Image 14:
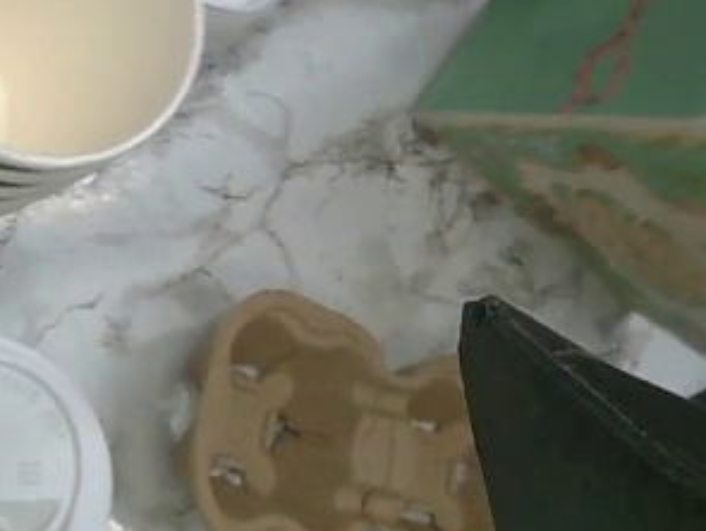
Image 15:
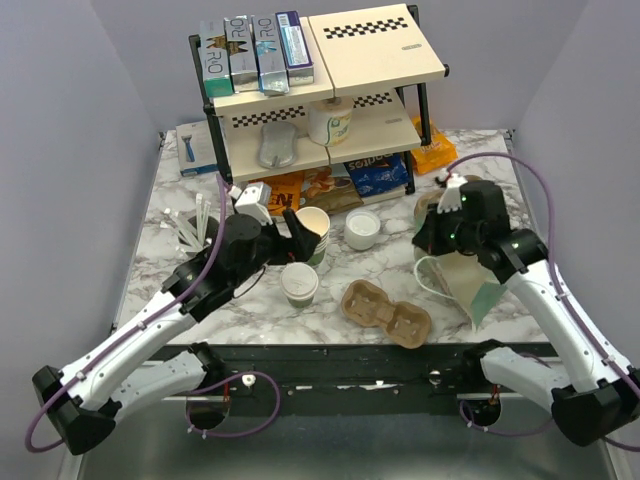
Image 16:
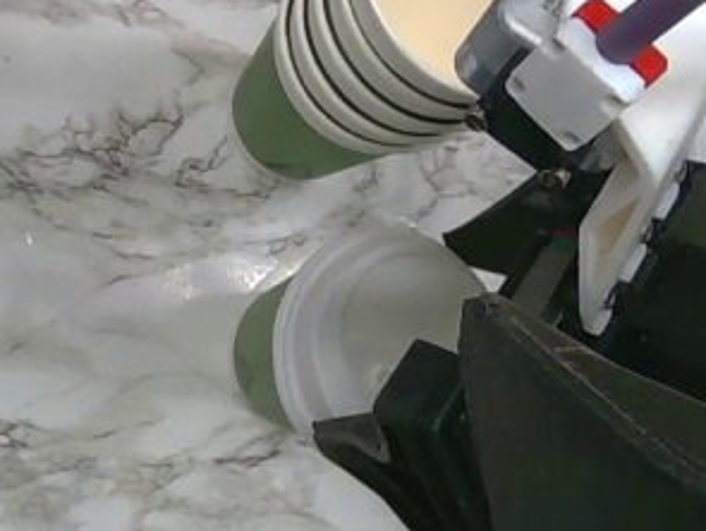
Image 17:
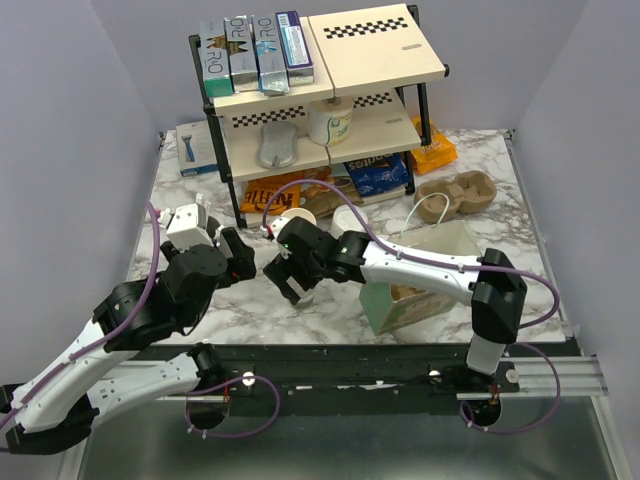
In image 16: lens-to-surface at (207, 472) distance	42.1 cm
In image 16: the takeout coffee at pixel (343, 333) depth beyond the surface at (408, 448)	11.6 cm
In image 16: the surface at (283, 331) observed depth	33.0 cm
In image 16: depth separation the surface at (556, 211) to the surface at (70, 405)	9.3 cm
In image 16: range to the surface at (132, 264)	41.9 cm
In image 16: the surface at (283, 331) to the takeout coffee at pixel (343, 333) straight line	2.1 cm
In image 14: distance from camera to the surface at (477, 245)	54.5 cm
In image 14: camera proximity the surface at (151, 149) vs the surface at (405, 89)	the surface at (151, 149)
